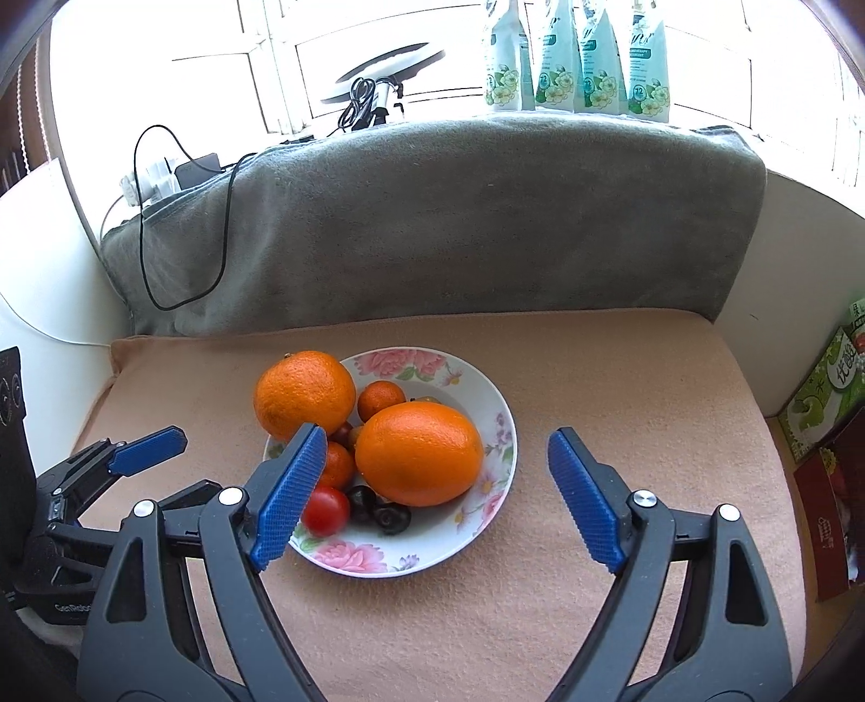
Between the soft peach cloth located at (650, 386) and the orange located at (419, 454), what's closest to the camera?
the orange
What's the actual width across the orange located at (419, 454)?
I'd put it at 7.1 centimeters.
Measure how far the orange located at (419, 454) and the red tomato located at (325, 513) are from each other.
About 6.8 centimeters apart.
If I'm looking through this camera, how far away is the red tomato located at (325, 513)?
About 16.8 centimeters.
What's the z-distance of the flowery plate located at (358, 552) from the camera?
Maybe 16.5 centimeters.
